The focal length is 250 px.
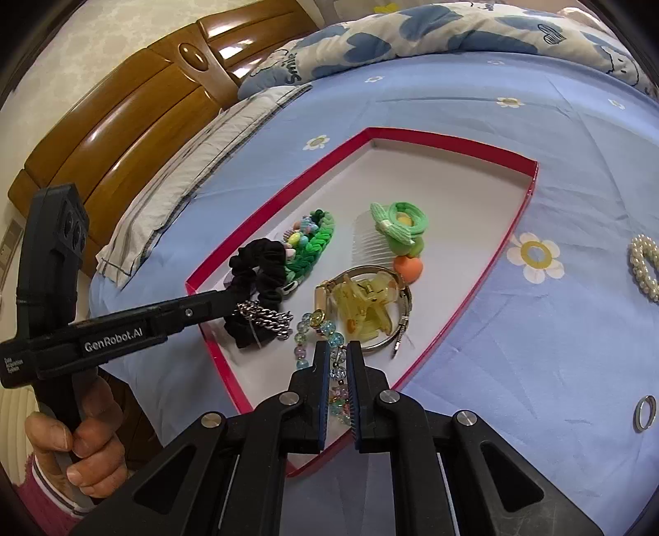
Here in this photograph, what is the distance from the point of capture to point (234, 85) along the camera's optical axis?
2.601 ft

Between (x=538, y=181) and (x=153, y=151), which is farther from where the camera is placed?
(x=153, y=151)

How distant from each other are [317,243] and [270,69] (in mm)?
874

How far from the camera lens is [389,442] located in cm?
6.4

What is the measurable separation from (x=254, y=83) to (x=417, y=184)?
86.8 centimetres

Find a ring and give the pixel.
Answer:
(644, 413)

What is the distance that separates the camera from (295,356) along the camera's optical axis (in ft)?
0.552

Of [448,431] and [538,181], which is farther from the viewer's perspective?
[538,181]

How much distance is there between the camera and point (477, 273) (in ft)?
0.494

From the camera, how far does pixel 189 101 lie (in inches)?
26.61

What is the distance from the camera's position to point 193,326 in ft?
0.742

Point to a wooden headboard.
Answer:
(124, 132)

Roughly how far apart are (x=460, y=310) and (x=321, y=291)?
8.3 centimetres

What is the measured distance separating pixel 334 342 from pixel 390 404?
0.067 metres

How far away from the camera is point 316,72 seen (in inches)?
24.55

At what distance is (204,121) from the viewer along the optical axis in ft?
2.467

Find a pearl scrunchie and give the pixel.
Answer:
[644, 268]

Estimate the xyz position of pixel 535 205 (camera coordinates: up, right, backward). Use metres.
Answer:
(0.066, 0.170, -0.157)

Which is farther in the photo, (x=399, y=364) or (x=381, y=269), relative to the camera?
(x=381, y=269)

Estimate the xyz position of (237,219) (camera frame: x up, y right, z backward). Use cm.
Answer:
(8.6, -13.1, -31.6)

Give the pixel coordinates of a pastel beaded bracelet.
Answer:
(306, 326)
